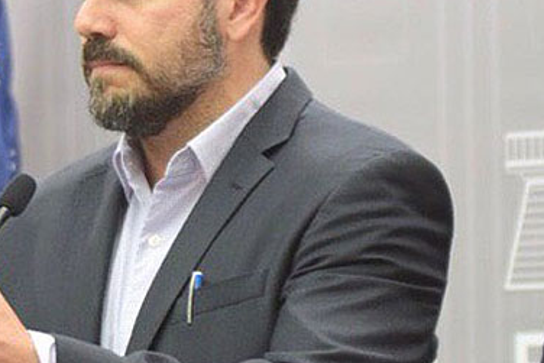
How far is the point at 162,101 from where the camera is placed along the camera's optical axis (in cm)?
299

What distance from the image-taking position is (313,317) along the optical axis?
2.66m

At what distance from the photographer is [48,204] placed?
3.12 metres

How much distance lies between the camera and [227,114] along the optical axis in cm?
300

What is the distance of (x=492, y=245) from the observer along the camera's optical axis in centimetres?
458

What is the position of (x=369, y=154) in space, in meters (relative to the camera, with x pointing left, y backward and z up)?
(-0.15, -2.85, 0.04)

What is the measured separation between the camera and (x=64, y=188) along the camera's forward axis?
10.3 ft

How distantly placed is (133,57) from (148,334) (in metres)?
0.48

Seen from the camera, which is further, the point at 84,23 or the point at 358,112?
the point at 358,112

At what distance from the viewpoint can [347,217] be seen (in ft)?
9.08

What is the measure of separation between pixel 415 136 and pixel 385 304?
1.98 metres

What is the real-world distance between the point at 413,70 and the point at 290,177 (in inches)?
74.4

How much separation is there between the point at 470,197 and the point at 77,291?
186 centimetres

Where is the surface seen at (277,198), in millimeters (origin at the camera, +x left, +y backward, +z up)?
(-8, -2848, -26)

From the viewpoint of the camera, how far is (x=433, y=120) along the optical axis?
4.67 m

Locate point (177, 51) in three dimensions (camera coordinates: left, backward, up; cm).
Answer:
(15, -301, 21)

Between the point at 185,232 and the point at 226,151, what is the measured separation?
18 cm

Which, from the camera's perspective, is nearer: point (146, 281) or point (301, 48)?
point (146, 281)

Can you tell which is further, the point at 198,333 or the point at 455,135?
the point at 455,135

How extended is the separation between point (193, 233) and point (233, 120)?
242mm

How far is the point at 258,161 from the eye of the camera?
292cm
